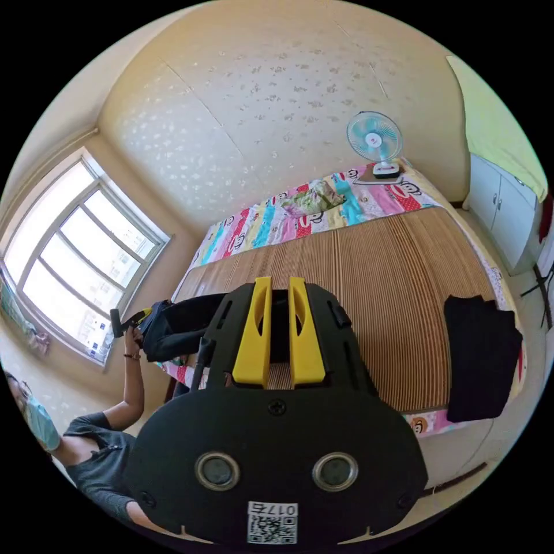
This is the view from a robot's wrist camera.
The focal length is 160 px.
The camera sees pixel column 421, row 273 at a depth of 42 centimetres.
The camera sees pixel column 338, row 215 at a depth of 81 centimetres.
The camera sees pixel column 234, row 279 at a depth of 95 centimetres.
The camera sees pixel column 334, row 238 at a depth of 73 centimetres.
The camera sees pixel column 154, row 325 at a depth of 77 centimetres.
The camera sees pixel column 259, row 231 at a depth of 115 centimetres.
